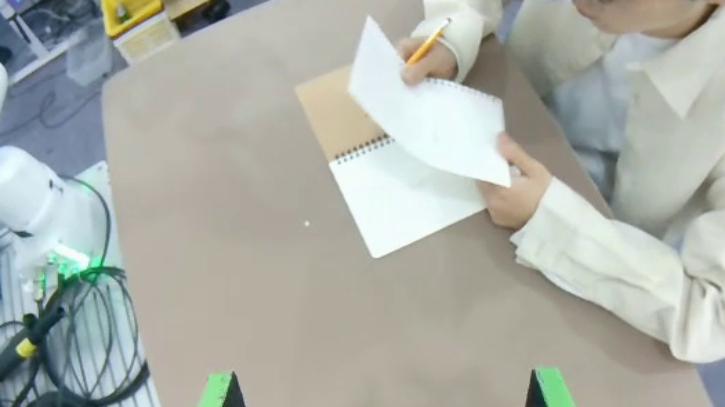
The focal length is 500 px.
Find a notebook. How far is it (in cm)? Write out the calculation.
Position in the image: (395, 189)
Endpoints: (329, 161), (477, 91)
Size in the image = sqrt((477 - 329)^2 + (161 - 91)^2) = 164 px
Real size: about 20.3 cm
Distance = focal length * real size / size in the image = 500 * 20.3 / 164 = 61.9 cm
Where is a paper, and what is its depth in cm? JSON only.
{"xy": [445, 122], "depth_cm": 54.7}
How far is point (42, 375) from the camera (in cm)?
64.1
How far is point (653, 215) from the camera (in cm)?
59.3
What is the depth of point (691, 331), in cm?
48.8
